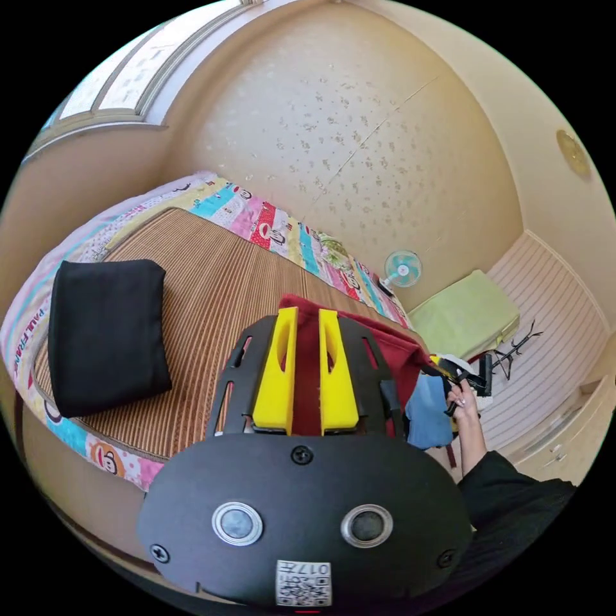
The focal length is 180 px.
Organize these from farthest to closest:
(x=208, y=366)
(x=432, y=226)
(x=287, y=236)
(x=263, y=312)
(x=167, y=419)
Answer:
(x=432, y=226), (x=287, y=236), (x=263, y=312), (x=208, y=366), (x=167, y=419)

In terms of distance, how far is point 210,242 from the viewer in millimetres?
614

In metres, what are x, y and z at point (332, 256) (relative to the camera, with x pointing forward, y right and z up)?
(1.345, 0.156, 0.435)

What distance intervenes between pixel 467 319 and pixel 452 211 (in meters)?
1.285

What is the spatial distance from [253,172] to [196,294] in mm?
1290

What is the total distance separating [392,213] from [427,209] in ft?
1.369

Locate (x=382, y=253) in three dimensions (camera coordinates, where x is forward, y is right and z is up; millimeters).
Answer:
(1722, 732, 623)

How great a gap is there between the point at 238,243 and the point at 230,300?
356 millimetres

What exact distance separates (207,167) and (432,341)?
2.966 metres

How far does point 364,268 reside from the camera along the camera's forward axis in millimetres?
1769

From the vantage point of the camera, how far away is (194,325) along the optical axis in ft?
1.275

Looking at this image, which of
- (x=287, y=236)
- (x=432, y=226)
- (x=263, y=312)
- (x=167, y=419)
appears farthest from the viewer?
(x=432, y=226)

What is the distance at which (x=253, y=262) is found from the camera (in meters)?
0.699

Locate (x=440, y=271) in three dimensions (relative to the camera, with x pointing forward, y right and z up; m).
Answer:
(1.918, 1.635, 0.530)

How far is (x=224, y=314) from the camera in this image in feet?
1.527

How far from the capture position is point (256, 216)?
1018 mm

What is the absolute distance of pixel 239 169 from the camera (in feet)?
3.640

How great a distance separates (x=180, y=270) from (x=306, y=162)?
51.64 inches

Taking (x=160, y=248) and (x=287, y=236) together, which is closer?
(x=160, y=248)

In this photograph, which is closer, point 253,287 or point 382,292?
point 253,287

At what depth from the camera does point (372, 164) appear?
45.39 inches

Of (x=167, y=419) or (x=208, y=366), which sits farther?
(x=208, y=366)

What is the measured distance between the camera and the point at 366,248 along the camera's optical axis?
1677 millimetres
